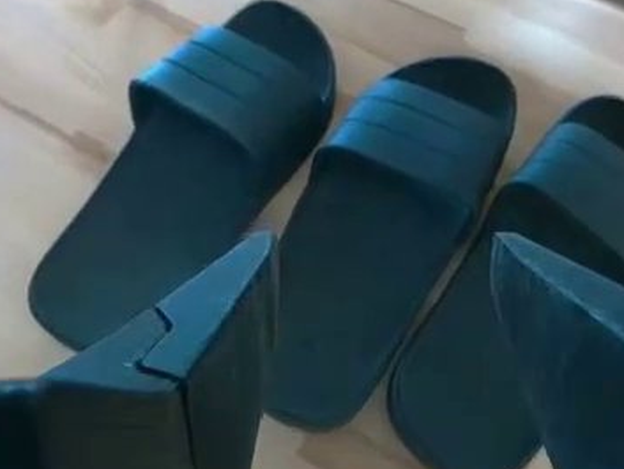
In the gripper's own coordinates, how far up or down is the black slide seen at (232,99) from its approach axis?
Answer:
Down 22 mm.
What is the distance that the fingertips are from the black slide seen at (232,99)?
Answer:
215 mm.
